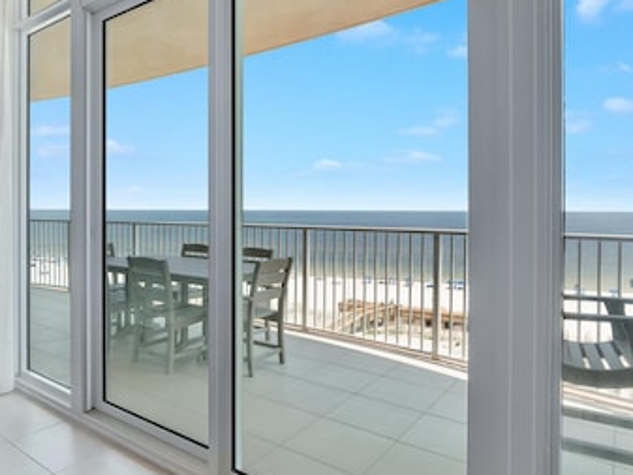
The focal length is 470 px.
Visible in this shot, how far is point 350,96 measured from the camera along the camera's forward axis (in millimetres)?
1780

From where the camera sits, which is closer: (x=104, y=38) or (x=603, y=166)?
(x=603, y=166)

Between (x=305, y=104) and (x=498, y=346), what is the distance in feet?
3.53

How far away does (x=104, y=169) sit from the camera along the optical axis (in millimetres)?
2477

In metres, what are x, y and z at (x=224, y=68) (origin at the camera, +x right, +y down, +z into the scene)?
(-0.39, -0.71, 1.89)

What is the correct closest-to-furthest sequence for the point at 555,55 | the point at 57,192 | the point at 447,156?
the point at 555,55 → the point at 447,156 → the point at 57,192

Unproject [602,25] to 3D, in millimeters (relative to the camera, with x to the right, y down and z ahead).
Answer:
(699, -544, 1312)

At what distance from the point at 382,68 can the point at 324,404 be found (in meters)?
1.37

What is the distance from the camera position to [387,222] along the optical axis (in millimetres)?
1819

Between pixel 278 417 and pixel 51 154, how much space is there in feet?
6.93

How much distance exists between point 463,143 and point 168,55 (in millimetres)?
1527

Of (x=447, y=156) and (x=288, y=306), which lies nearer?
(x=447, y=156)

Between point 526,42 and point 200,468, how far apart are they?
2004mm

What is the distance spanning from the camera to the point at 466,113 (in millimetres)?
1474

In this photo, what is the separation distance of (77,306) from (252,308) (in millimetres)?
1165

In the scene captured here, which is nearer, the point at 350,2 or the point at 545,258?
the point at 545,258

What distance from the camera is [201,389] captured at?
7.50 ft

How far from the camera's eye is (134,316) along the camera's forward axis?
100 inches

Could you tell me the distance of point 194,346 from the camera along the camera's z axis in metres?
2.32

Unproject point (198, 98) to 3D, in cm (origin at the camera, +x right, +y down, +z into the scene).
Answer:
(-56, -65, 210)

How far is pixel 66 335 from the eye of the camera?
110 inches

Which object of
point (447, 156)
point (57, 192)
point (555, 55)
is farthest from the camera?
point (57, 192)

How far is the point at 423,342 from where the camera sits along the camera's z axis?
1.91m
